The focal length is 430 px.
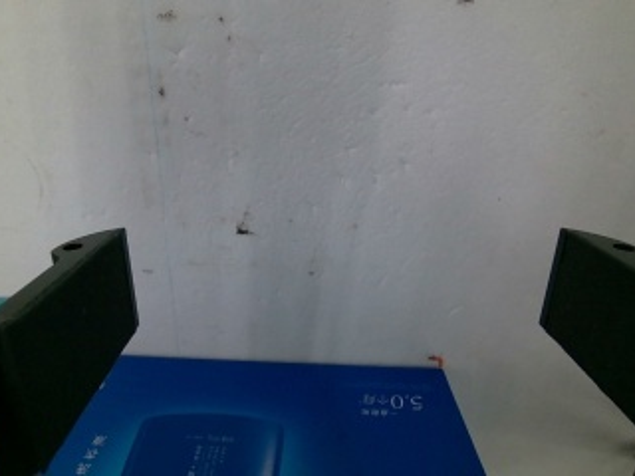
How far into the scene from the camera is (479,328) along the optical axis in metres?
0.245

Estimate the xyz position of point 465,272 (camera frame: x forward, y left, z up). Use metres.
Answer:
(0.232, -0.078, -0.018)

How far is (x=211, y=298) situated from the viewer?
0.769ft

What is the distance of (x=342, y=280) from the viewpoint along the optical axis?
23.2 cm

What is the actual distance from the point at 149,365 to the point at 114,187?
103 mm

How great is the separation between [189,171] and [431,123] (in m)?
0.117

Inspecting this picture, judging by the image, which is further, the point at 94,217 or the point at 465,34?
the point at 94,217

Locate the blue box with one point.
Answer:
(276,421)

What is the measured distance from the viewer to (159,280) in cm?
23.0

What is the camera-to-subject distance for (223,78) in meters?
0.191

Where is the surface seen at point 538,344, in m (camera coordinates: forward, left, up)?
(0.251, -0.126, -0.061)

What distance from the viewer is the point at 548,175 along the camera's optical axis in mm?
213

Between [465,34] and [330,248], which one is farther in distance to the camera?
[330,248]

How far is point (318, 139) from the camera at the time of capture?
0.665ft

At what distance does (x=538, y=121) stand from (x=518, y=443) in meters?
0.203

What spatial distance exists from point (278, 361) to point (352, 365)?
0.140 ft

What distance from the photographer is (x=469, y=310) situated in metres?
0.241
